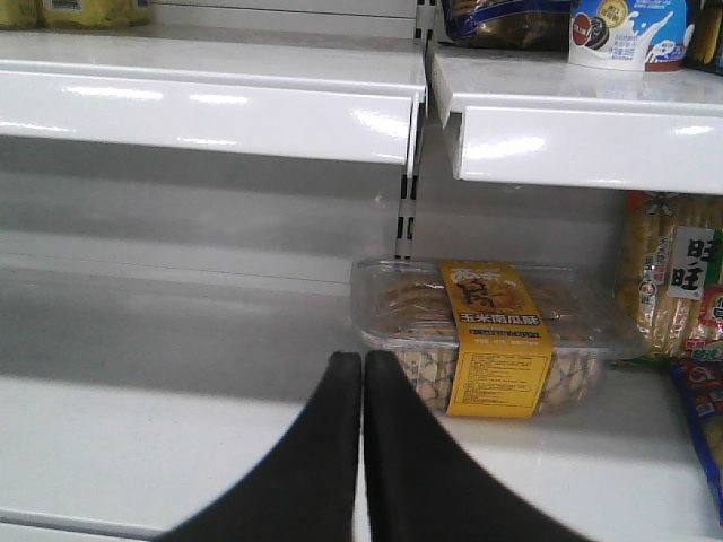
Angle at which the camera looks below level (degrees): 26
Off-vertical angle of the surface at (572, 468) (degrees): 90
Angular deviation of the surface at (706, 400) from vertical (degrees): 60
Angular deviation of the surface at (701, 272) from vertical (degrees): 18
